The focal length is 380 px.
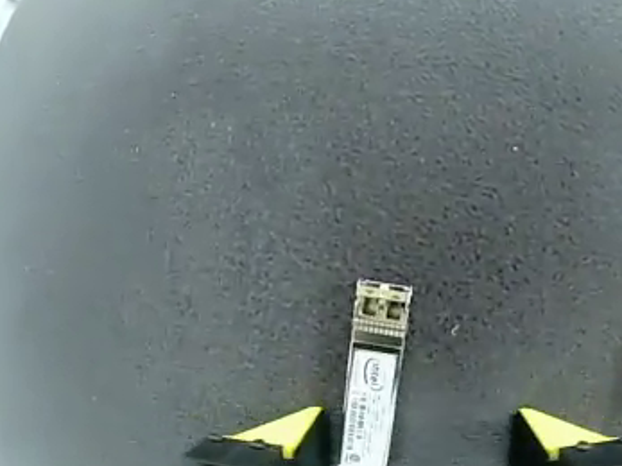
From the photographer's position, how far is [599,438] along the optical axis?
2.30 inches

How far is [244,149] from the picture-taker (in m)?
0.119

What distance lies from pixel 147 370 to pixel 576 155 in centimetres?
15.9

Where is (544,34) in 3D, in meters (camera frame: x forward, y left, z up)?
(0.095, -0.070, 0.069)

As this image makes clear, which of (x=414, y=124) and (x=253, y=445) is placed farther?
(x=414, y=124)

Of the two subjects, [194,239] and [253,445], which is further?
[194,239]

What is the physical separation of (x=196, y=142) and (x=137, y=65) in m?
0.059

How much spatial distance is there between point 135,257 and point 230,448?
78 millimetres

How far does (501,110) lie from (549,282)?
0.053m

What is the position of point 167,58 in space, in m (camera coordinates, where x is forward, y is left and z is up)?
(0.136, 0.063, 0.071)

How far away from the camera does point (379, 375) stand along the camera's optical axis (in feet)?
0.298

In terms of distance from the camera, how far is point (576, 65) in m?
0.091

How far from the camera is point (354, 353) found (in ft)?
0.306

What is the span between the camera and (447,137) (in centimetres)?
10.1

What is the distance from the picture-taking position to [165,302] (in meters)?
0.122

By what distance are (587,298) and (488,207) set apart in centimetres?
4.0

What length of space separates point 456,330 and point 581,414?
0.159 ft

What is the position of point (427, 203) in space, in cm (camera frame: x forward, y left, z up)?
(10.0, -3.2, 0.8)

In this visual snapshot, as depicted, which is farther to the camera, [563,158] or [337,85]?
[337,85]

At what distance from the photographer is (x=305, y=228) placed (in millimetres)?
110

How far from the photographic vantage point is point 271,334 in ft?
0.360
